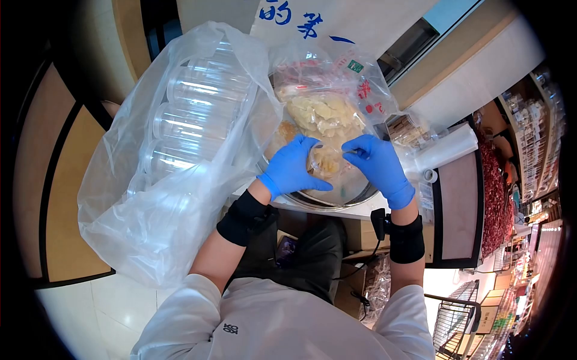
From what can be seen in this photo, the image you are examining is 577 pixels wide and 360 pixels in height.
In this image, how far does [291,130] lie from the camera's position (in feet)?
1.716

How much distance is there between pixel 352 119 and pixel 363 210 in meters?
0.269

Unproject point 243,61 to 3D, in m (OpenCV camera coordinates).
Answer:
(-0.078, -0.191, 0.248)

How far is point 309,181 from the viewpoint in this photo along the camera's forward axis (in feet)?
1.141

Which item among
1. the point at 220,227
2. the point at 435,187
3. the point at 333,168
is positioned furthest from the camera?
the point at 435,187

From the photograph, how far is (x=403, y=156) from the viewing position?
2.183 ft

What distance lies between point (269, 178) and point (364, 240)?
45.1 cm

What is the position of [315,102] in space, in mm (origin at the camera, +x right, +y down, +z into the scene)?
(62, -204, 460)

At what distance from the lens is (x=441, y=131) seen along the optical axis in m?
0.598

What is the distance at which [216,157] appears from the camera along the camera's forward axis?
278mm

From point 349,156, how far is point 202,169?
0.257 meters

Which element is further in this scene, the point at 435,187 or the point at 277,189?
the point at 435,187

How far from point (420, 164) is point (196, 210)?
0.832m

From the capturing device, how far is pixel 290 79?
0.496 meters

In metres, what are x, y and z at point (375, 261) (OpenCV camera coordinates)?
(0.322, 0.319, 0.610)

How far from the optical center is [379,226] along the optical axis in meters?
0.342

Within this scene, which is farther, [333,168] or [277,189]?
[333,168]

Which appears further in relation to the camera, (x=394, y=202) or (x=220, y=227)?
(x=220, y=227)

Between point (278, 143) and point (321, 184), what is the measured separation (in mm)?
195

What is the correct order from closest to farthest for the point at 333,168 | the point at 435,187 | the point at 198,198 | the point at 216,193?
1. the point at 198,198
2. the point at 216,193
3. the point at 333,168
4. the point at 435,187

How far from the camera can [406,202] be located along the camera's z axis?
0.872ft

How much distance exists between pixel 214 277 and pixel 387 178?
1.199 ft

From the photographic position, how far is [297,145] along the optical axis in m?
0.349
